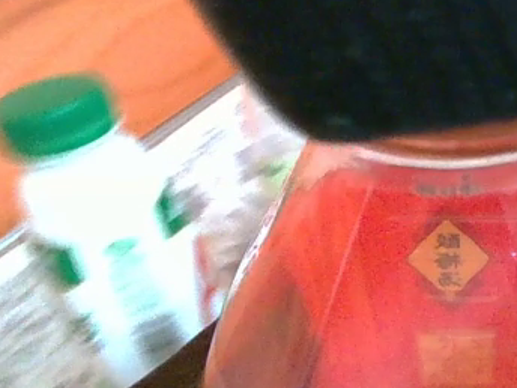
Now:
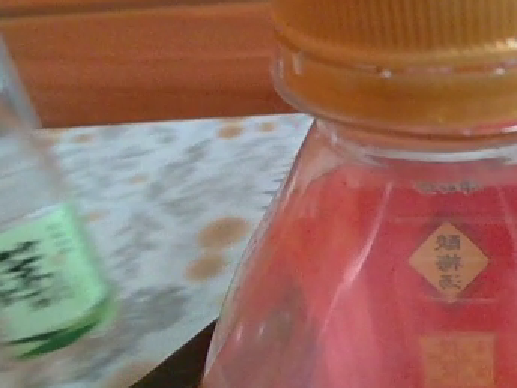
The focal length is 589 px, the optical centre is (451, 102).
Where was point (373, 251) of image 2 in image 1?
moved
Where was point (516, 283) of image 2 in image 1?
moved
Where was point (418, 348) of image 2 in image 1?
moved
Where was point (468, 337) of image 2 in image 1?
moved
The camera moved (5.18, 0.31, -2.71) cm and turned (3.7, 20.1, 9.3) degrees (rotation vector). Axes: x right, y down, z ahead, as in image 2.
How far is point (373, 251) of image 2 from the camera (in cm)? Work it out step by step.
In image 1: it moved, so can't triangulate
Depth ≈ 6.6 cm
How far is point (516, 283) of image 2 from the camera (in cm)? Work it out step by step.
In image 1: it moved, so can't triangulate
Depth ≈ 6.5 cm
